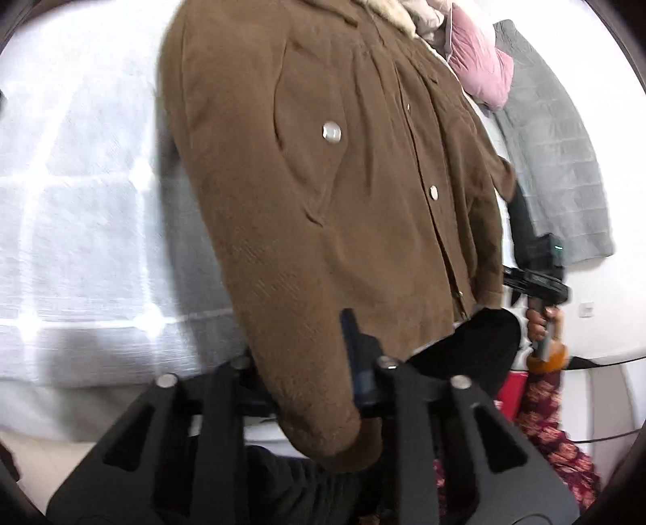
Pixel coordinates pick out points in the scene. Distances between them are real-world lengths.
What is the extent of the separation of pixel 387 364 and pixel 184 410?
0.231 ft

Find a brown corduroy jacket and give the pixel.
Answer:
[323, 182]

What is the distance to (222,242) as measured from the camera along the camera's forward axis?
0.078 m

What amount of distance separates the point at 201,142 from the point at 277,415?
101 millimetres

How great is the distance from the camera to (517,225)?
1.875ft

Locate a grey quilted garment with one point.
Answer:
(557, 161)

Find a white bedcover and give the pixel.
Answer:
(80,242)

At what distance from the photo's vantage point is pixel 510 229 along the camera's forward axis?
582mm

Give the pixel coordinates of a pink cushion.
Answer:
[480, 69]

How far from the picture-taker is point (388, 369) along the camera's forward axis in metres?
0.075

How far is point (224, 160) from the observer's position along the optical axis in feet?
0.253

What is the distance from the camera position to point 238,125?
3.11 inches

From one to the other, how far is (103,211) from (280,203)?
0.092 m

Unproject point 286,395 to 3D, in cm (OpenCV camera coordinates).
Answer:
(-0.9, 4.3, 7.0)

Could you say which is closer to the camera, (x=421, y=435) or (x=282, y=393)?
(x=421, y=435)

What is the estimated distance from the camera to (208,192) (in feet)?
0.255

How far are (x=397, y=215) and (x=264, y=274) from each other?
0.459 ft

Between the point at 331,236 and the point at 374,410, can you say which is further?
the point at 331,236

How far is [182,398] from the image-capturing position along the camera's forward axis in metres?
0.064

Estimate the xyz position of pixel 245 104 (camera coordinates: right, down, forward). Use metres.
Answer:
(-0.028, -0.061, 0.082)

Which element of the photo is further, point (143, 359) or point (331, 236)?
point (331, 236)
